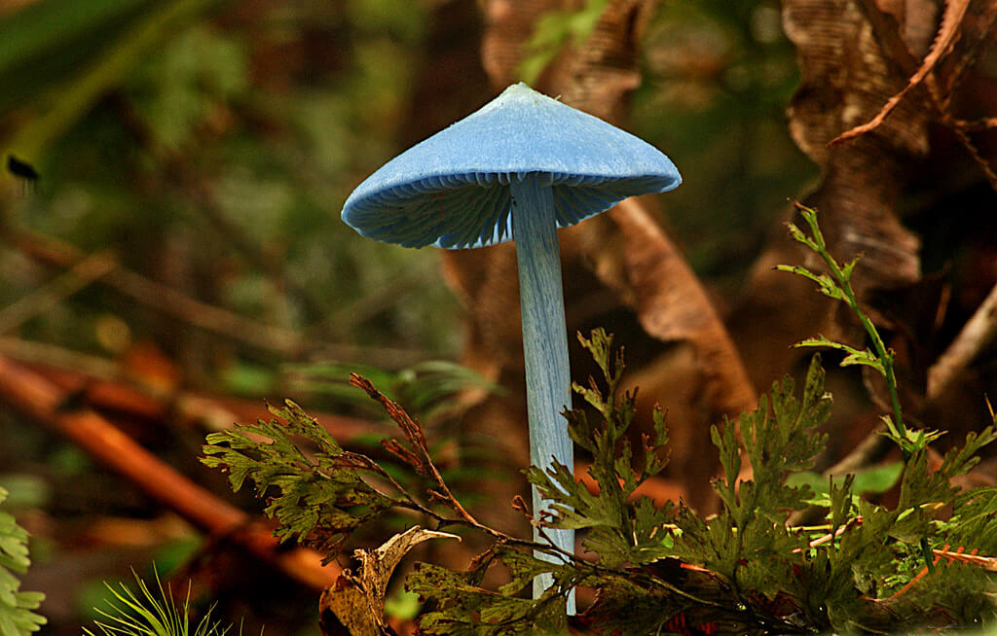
(1) Is the spot at pixel (881,178) farther from the camera than the spot at pixel (781,547)? Write 1 for yes and 0 for no.
Solution: 1
(2) Is the spot at pixel (856,189) farther from the camera than the mushroom stem? Write 1 for yes and 0 for no.
Solution: 1
(3) What's the depth to the blue mushroom in cm?
Solution: 12.1 centimeters
(4) Calculate the distance from the mushroom stem at (542,342) to the blue mushroom at (526,207). Measure in cm.
Solution: 1.5 centimeters
(5) Check whether the distance from the camera to the spot at pixel (347,491) exceeds 20 centimeters. Write 1 for yes and 0 for no.
Solution: 0
